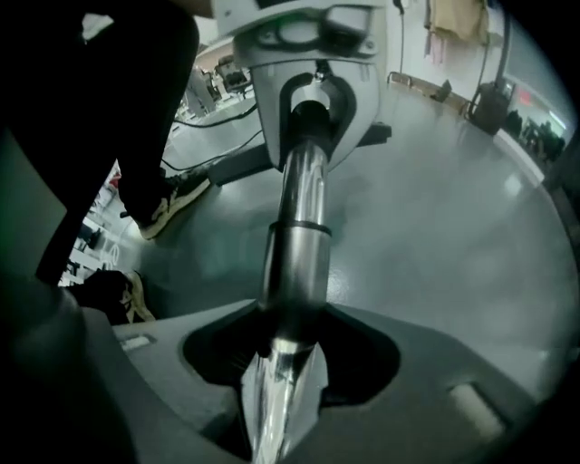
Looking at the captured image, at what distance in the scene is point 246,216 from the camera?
28.5 cm

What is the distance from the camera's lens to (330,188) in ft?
0.90

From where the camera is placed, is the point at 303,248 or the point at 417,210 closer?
the point at 303,248

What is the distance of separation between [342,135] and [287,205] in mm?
83

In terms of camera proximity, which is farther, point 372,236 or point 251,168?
point 372,236

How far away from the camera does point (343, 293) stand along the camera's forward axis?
0.18 m

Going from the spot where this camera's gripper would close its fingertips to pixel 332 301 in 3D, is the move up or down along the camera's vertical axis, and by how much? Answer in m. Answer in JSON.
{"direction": "down", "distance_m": 0.044}

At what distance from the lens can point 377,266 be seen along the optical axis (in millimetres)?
187

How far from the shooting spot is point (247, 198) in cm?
30.9

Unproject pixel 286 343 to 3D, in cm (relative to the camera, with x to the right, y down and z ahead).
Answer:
(-0.3, 7.0, 7.4)

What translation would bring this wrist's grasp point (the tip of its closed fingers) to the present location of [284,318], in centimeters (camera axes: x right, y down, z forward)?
(0.2, 0.1, -2.8)

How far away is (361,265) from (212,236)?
11.66 inches

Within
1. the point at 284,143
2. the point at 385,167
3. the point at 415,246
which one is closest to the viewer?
the point at 284,143

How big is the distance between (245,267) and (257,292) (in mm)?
50

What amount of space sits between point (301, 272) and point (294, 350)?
0.05m

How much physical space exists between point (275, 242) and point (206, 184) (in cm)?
38.7

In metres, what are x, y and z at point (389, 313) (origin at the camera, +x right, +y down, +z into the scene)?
(0.137, 0.113, 0.154)

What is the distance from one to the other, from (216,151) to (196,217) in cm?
35.3

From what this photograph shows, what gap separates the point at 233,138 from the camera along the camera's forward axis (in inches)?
20.30

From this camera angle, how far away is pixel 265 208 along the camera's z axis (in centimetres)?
28.3

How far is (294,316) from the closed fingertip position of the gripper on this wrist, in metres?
0.03

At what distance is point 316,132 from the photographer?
0.334 ft

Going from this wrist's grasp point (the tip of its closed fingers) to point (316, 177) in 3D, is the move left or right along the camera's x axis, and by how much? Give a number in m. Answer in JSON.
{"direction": "right", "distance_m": 0.024}

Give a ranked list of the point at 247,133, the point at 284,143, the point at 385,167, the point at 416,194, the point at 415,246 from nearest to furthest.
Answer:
the point at 284,143
the point at 415,246
the point at 416,194
the point at 385,167
the point at 247,133

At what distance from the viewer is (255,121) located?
56.0cm

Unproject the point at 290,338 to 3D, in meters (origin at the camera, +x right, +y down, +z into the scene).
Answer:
(-0.001, 0.067, 0.075)

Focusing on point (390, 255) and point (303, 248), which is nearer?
point (303, 248)
